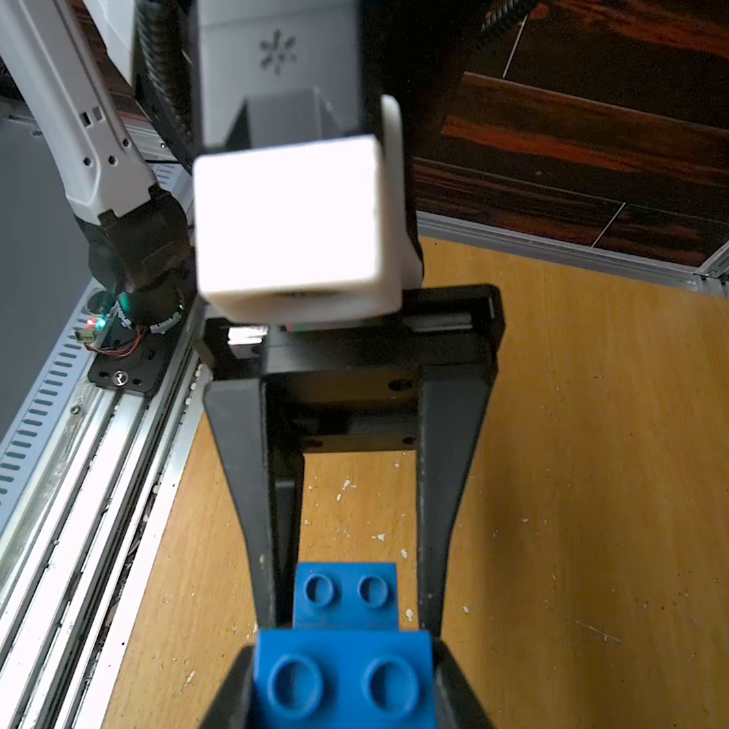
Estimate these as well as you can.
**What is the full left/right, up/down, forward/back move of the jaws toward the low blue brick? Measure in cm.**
0.3 cm to the right, 1.0 cm up and 1.0 cm forward.

